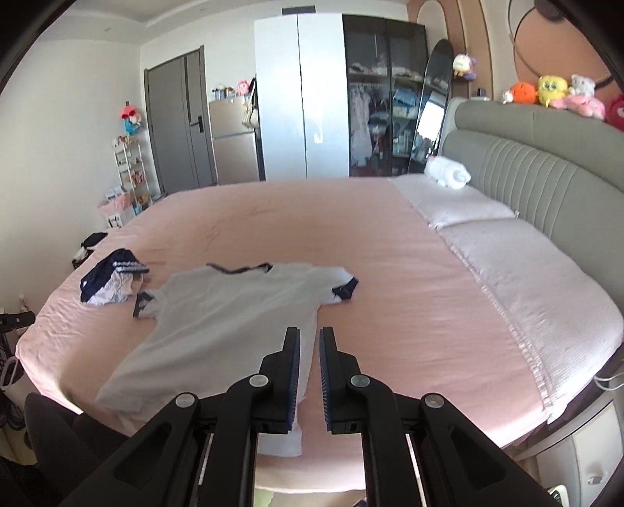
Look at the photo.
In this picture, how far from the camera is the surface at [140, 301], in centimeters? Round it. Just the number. 51
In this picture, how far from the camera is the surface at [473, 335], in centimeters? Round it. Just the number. 40
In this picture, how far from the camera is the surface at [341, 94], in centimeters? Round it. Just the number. 166
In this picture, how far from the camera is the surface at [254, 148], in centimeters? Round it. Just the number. 203
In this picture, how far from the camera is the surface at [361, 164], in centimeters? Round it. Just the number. 208
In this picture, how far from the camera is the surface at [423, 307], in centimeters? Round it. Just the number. 49
